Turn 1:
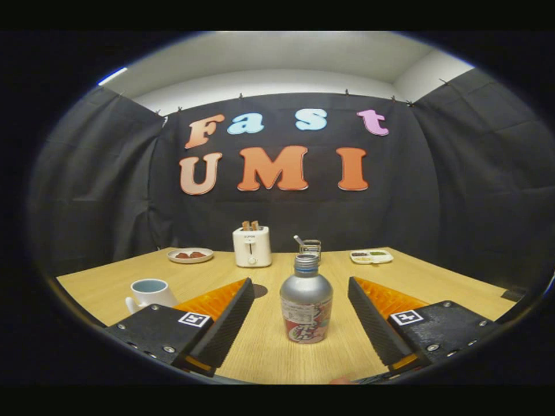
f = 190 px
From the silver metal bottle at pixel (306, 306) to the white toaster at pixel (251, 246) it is 46.3 centimeters.
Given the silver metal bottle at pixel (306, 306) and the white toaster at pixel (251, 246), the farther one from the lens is the white toaster.
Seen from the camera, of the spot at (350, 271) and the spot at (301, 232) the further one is the spot at (301, 232).
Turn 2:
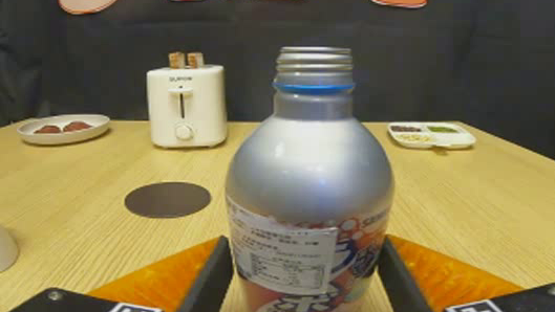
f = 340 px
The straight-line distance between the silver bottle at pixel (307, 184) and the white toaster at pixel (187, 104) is 48.8 centimeters.
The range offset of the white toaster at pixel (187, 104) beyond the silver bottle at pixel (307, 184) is 44.6 centimeters.
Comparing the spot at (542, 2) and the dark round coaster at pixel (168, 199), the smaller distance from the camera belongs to the dark round coaster at pixel (168, 199).
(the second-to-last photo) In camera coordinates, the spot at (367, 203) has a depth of 83.7 centimeters.
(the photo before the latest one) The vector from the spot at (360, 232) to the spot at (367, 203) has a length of 16.4 centimeters.
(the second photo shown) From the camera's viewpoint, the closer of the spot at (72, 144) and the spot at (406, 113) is the spot at (72, 144).
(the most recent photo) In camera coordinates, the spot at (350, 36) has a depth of 75.7 centimeters.
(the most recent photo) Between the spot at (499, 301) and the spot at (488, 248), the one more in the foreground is the spot at (499, 301).
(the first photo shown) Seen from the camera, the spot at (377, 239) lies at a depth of 82.2 centimeters.
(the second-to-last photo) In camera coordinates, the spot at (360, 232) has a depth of 84.0 centimeters.
